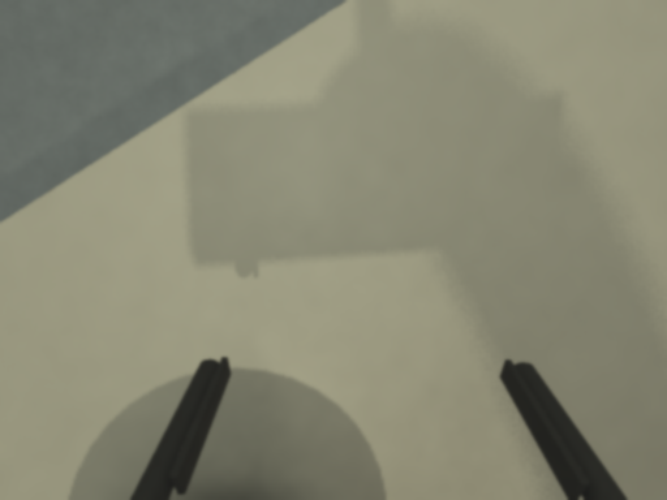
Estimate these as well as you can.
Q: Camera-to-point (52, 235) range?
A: 16.1 cm
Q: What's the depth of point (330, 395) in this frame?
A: 17.4 cm
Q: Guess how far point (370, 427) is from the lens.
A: 17.6 cm
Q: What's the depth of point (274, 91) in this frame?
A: 16.8 cm
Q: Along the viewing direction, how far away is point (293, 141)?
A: 16.9 cm
